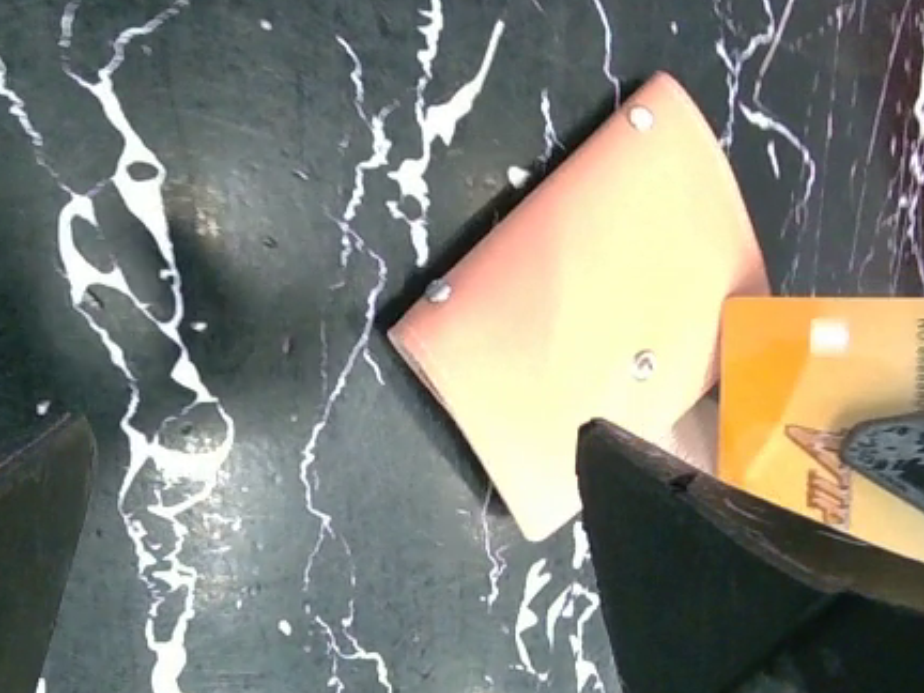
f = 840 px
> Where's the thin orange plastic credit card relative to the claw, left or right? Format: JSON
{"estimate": "right"}
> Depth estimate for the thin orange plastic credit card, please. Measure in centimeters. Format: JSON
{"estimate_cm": 22.1}
